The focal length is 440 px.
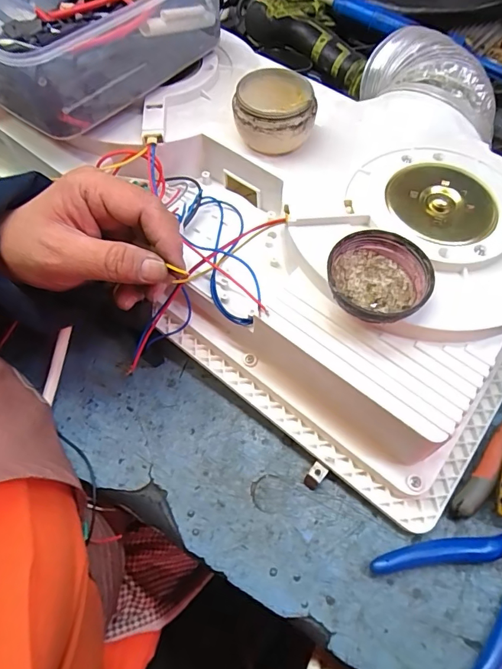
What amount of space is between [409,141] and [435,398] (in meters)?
0.216

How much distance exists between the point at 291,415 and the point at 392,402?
0.090 m

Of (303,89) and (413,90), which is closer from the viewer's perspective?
(303,89)

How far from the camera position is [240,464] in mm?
328

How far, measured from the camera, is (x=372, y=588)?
282mm

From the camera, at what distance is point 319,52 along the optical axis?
48.4cm

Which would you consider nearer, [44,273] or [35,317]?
[44,273]

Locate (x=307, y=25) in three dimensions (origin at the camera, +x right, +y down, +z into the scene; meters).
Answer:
(0.068, -0.373, 0.496)

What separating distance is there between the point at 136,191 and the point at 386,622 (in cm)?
30.2

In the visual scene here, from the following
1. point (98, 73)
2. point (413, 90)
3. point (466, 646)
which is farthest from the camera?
point (413, 90)

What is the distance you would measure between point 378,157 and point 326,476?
0.815 feet

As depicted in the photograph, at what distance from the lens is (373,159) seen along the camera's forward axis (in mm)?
337

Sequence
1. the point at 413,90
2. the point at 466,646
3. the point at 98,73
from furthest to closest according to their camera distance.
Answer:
1. the point at 413,90
2. the point at 98,73
3. the point at 466,646

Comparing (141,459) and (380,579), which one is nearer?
(380,579)

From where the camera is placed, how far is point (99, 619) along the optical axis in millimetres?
354

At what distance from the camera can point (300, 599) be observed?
0.283 metres

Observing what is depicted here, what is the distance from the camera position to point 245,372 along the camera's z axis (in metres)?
0.337

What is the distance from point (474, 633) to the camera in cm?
26.6

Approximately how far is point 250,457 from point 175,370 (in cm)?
9.6

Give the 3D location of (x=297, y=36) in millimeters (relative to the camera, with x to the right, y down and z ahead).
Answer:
(55, -354, 489)

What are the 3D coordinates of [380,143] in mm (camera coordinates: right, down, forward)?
(107, -158, 344)

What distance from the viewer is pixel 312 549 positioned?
29.5cm

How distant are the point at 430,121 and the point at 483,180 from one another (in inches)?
3.02
